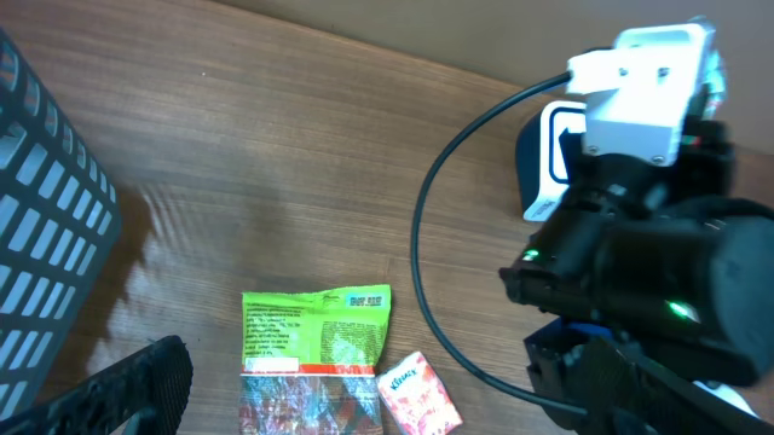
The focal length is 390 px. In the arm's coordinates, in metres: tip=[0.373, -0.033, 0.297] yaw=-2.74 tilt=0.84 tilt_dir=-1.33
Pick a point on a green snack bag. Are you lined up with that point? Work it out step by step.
Green snack bag: at (316, 332)
Where the gripper would land if lowered vertically: (325, 366)
Gap right in the picture ≈ -0.010 m
Gap up in the picture ≈ 0.029 m
Picture right, in the arm's axes = (cos(yaw), sin(yaw)) = (cos(-2.74), sin(-2.74)) = (-0.920, -0.391)
Picture up, in the arm's axes = (-sin(yaw), cos(yaw)) = (0.391, -0.920)
Move = gap right × picture right + gap up × picture up = -0.010 × (-0.920, -0.391) + 0.029 × (0.391, -0.920) = (0.021, -0.023) m
Target = tip + move = (0.373, -0.033) + (0.021, -0.023) = (0.394, -0.056) m
Distance to move = √(0.021² + (-0.023)²) = 0.031 m
Lined up (within 0.02 m)? 0.031 ≥ 0.02, so no
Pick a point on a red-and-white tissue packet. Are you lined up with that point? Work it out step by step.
Red-and-white tissue packet: at (413, 392)
Where the gripper would land if lowered vertically: (325, 366)
Gap right in the picture ≈ 0.079 m
Gap up in the picture ≈ -0.021 m
Picture right, in the arm's axes = (cos(yaw), sin(yaw)) = (cos(-2.74), sin(-2.74)) = (-0.920, -0.391)
Picture up, in the arm's axes = (-sin(yaw), cos(yaw)) = (0.391, -0.920)
Move = gap right × picture right + gap up × picture up = 0.079 × (-0.920, -0.391) + (-0.021) × (0.391, -0.920) = (-0.081, -0.012) m
Target = tip + move = (0.373, -0.033) + (-0.081, -0.012) = (0.292, -0.045) m
Distance to move = √((-0.081)² + (-0.012)²) = 0.082 m
Lined up (within 0.02 m)? 0.082 ≥ 0.02, so no
